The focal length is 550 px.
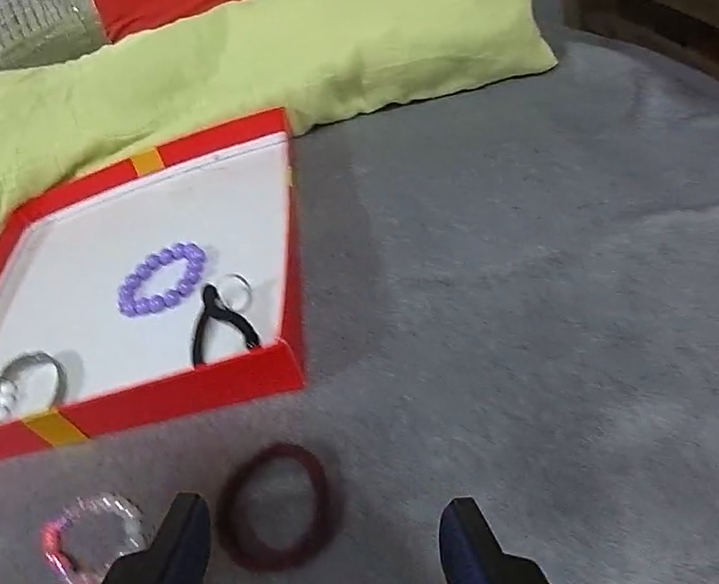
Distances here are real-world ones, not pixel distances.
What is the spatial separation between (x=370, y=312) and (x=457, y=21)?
0.275 meters

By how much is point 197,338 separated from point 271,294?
46 mm

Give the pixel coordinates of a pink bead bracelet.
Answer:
[96,533]

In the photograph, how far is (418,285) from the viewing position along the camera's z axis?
0.898ft

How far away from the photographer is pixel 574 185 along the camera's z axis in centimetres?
31.3

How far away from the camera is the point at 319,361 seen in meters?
0.247

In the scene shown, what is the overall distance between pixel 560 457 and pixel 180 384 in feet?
0.515

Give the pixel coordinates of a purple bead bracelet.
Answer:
[165, 279]

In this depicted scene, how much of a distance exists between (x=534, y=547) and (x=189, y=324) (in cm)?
20.1

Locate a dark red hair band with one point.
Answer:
(275,520)

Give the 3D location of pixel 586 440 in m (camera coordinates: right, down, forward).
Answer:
(0.086, 0.054, 0.189)

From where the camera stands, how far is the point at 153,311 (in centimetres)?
29.4

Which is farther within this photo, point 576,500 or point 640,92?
point 640,92

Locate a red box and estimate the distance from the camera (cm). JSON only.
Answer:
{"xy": [132, 417], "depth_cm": 23.3}

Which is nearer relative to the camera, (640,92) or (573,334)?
(573,334)

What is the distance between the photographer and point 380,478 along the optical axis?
0.196 m

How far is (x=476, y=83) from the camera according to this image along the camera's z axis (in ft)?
1.436

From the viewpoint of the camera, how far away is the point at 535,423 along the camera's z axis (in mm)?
200

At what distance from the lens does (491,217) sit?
305 millimetres

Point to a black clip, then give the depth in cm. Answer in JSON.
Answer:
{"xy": [220, 329], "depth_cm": 27.0}

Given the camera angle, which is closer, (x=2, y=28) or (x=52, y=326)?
(x=52, y=326)

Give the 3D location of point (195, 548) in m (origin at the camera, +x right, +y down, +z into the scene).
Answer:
(-0.032, 0.050, 0.096)
